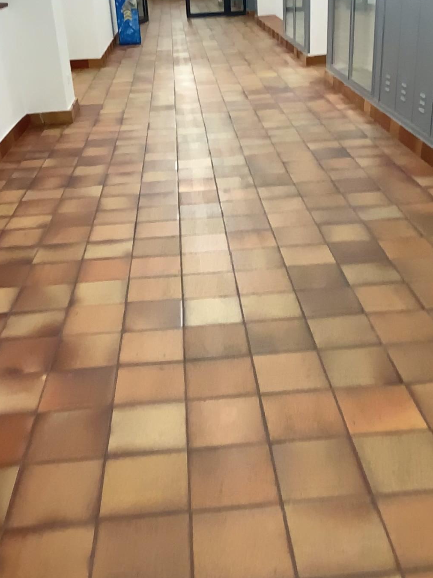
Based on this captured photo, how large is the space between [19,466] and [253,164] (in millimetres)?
3197

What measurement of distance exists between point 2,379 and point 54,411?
314mm

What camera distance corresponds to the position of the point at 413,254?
3339 millimetres

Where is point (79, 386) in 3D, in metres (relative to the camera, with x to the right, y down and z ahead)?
(-0.48, 0.34, 2.43)

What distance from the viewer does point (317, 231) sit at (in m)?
3.65

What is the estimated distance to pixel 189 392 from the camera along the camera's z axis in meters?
2.36

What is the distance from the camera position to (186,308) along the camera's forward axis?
2.91m

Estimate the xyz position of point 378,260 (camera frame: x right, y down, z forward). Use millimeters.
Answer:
(779, -136, 3286)

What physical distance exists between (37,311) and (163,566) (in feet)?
5.01

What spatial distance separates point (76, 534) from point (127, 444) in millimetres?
374

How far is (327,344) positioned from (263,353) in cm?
25

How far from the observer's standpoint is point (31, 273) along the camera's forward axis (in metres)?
3.32

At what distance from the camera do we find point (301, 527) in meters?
1.78

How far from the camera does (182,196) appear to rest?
4260 mm

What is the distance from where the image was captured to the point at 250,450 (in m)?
2.07

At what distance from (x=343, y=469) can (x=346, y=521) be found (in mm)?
200

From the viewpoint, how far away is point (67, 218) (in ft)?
13.1

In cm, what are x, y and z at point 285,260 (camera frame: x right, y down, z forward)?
(34, -14, 332)
